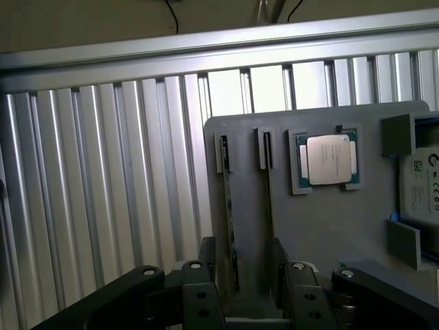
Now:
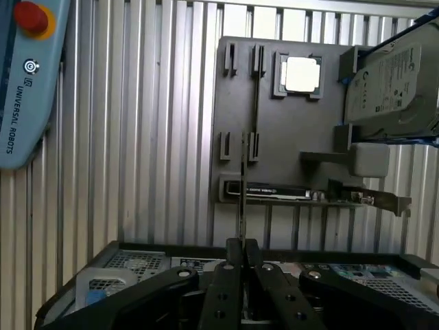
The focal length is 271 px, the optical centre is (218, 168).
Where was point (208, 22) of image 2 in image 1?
[188, 99]
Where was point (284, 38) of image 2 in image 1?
[298, 106]
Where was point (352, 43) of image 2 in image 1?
[398, 96]
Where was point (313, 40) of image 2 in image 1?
[340, 101]
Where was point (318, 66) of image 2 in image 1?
[353, 143]
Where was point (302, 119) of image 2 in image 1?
[338, 216]
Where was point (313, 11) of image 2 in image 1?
[334, 59]
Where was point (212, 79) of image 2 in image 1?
[205, 176]
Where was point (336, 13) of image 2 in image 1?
[368, 56]
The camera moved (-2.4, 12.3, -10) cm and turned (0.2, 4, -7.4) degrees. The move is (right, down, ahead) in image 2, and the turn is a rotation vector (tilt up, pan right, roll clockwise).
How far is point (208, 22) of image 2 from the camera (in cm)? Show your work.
In image 1: (188, 99)
Lens distortion: small
Without the rotation = (188, 99) rotated by (-0.2, -4, 7.4) degrees = (178, 95)
Shift in y = 95 - 22 = 73 px
Pixels from centre = 95 - 168 = -73 px
Depth = (focal length × move down - pixels from centre × move ahead) / shift = (271 × 12.3 - (-73) × (-10)) / 73 = (3333.3 - 730) / 73 = 2603.3 / 73 = 35.7 cm
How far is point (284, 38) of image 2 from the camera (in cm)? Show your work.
In image 1: (298, 106)
Lens distortion: small
Without the rotation = (298, 106) rotated by (-0.2, -4, 7.4) degrees = (285, 118)
Shift in y = 118 - 38 = 80 px
Pixels from centre = 118 - 168 = -50 px
Depth = (focal length × move down - pixels from centre × move ahead) / shift = (271 × 12.3 - (-50) × (-10)) / 80 = (3333.3 - 500) / 80 = 2833.3 / 80 = 35.4 cm
